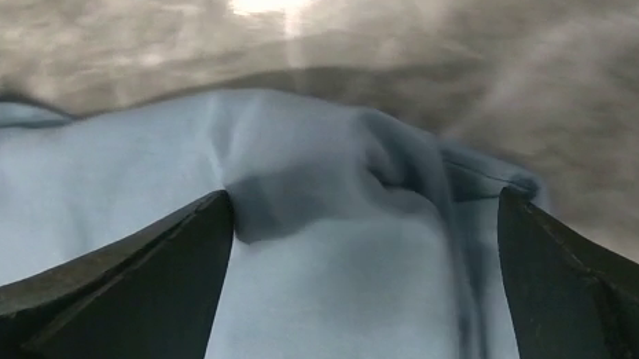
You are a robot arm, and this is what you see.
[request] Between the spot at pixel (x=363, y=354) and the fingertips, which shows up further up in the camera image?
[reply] The fingertips.
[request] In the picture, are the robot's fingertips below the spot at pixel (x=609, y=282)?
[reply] No.
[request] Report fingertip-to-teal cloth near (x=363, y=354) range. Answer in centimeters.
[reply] Approximately 4.8 cm.
